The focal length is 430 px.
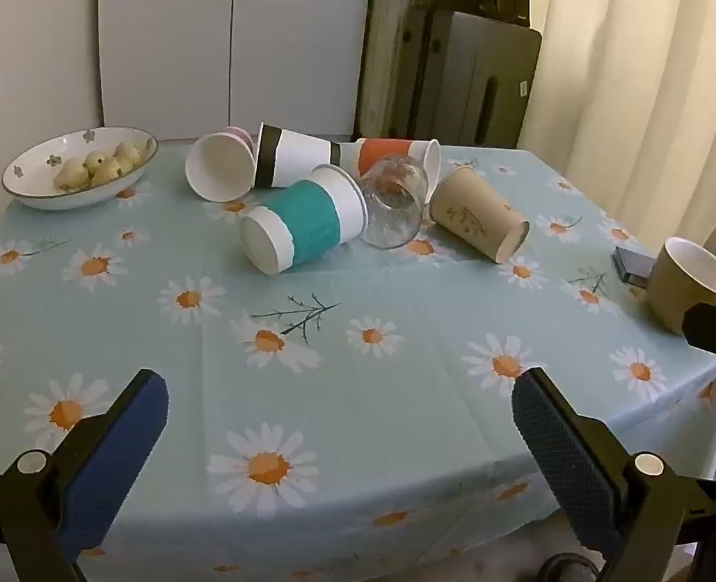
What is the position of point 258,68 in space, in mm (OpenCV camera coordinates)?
(-368, -821, 1414)

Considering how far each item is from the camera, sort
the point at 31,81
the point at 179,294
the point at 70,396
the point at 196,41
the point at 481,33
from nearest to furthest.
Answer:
the point at 70,396, the point at 179,294, the point at 31,81, the point at 481,33, the point at 196,41

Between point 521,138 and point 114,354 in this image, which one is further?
point 521,138

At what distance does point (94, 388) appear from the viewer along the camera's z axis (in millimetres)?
240

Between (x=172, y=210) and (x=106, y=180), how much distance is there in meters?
0.087

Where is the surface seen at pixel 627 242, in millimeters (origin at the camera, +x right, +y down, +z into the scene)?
(360, -57, 489)

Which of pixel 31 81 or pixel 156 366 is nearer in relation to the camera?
pixel 156 366

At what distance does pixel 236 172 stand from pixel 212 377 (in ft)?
0.798

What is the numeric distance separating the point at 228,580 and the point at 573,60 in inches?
55.32

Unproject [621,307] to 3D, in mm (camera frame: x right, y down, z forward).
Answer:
(267, 22, 378)

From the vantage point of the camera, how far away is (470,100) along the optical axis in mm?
1166

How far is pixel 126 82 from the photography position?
4.228 ft

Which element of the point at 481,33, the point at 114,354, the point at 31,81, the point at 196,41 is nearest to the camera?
the point at 114,354

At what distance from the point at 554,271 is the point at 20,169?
64.1cm

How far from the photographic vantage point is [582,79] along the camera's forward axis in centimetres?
104.3

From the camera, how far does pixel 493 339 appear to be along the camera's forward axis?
0.328 metres

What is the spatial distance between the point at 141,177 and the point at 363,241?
288mm

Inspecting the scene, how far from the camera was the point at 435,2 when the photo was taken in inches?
42.21

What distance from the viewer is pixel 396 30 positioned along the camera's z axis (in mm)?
1265

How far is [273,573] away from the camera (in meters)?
0.282

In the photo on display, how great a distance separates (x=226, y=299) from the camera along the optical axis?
0.326 meters

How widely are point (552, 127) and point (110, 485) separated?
1403 mm

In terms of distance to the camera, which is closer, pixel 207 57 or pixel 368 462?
pixel 368 462
